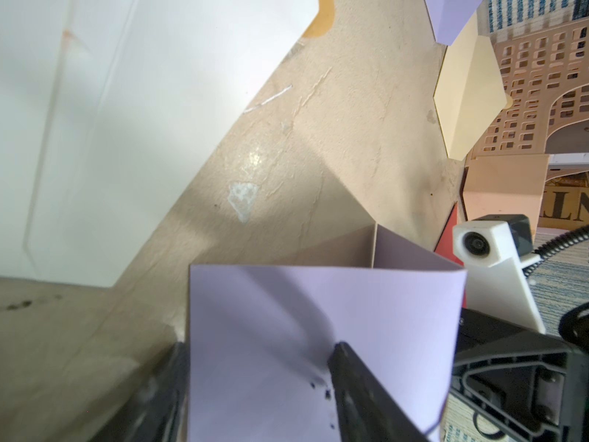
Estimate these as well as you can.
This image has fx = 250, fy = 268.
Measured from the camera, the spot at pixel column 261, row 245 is twelve centimetres away.
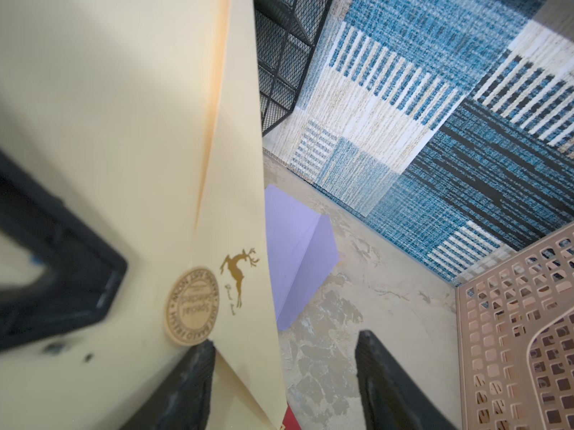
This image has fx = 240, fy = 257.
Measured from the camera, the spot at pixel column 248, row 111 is ten centimetres away.
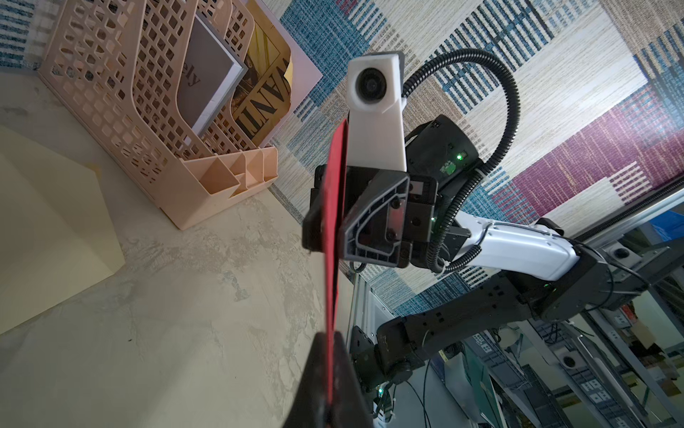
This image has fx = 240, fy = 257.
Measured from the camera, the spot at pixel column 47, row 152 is twenty-nine centimetres away.
